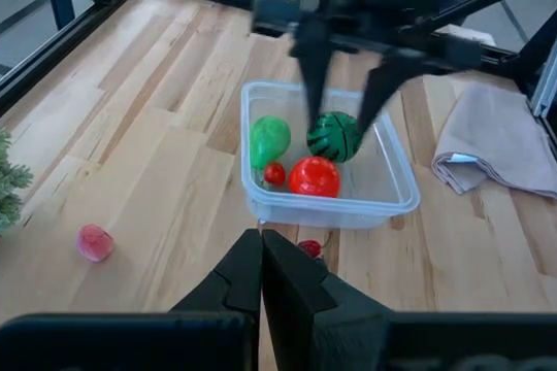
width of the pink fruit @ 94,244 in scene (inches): 1.3
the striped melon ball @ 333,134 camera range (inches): 14.4
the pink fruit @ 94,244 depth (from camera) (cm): 28.9
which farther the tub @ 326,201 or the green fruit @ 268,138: green fruit
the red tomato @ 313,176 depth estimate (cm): 33.8
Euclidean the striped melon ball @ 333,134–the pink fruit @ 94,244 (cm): 26.6
